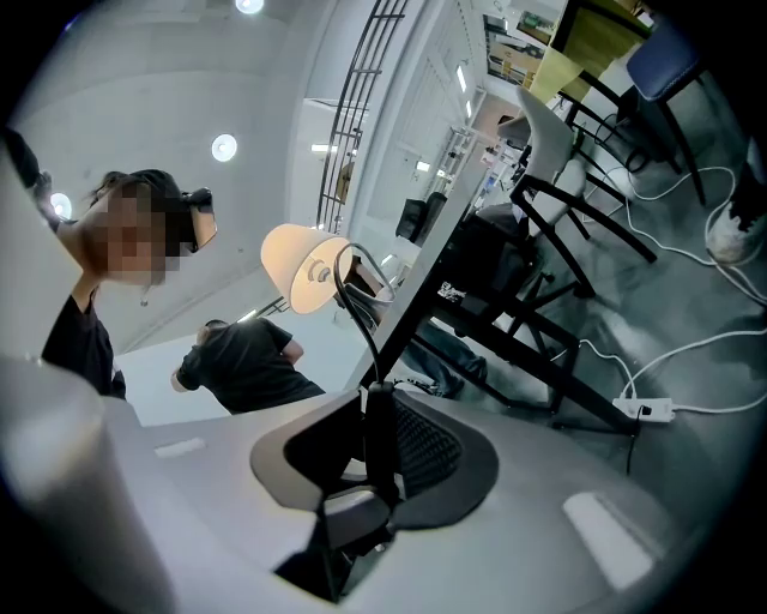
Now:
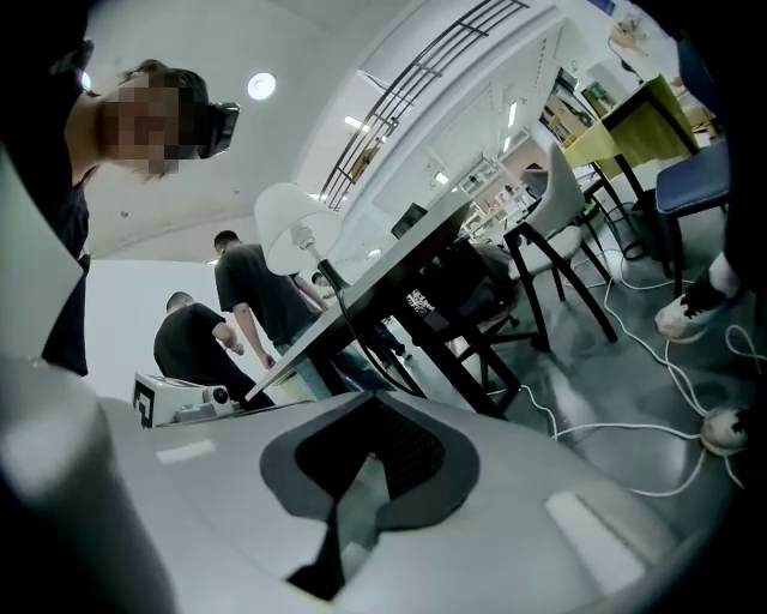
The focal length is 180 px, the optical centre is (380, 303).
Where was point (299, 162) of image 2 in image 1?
[286, 203]
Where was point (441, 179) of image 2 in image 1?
[422, 167]
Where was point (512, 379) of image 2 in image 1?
[568, 337]
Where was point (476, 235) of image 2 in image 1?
[477, 207]
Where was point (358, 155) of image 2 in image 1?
[337, 176]
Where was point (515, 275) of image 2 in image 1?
[535, 231]
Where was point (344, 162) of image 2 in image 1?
[327, 187]
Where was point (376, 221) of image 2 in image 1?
[377, 230]
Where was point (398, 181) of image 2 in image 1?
[383, 185]
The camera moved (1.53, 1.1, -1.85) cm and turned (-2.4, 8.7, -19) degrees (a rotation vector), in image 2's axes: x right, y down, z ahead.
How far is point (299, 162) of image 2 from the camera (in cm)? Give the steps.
Match in image 1: (286, 203)
Lens distortion: too large to triangulate
Depth ≈ 371.5 cm
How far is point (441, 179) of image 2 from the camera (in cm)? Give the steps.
Match in image 1: (422, 167)
Lens distortion: too large to triangulate
Depth ≈ 350.8 cm
